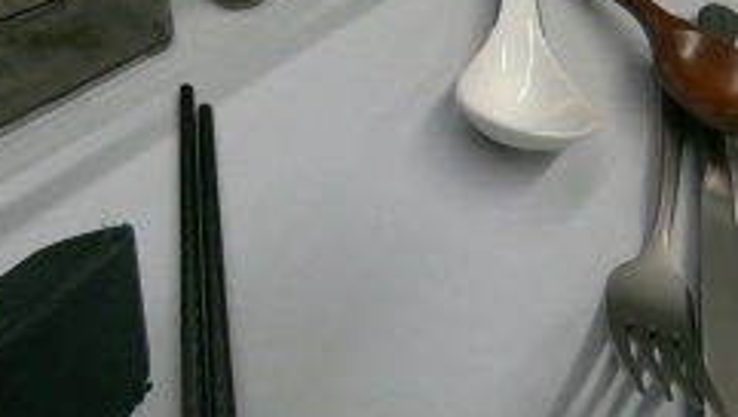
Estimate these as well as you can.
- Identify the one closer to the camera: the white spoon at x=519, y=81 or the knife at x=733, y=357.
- the knife
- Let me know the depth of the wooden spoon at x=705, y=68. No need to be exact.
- 0.21 meters
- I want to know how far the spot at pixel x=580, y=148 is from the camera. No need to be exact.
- 0.21 meters
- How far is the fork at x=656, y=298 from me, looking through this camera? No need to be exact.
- 0.17 meters
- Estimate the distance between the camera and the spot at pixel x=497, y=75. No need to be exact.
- 0.21 meters
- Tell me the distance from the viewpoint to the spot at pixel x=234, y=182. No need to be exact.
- 0.19 meters
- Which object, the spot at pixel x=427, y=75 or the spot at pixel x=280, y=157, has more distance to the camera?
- the spot at pixel x=427, y=75
